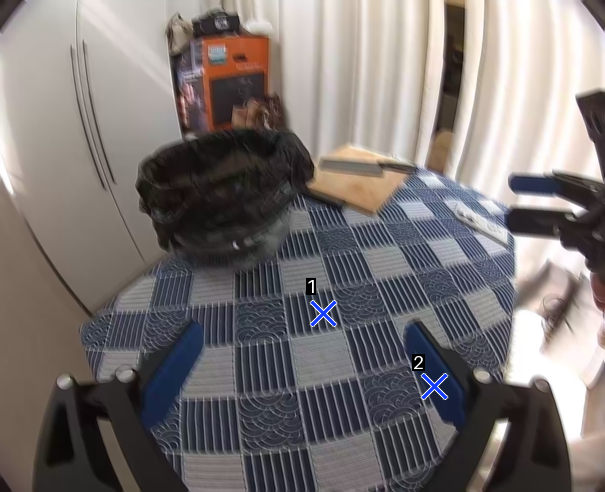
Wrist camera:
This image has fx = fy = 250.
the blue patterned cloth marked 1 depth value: 351 mm
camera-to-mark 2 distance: 77 mm
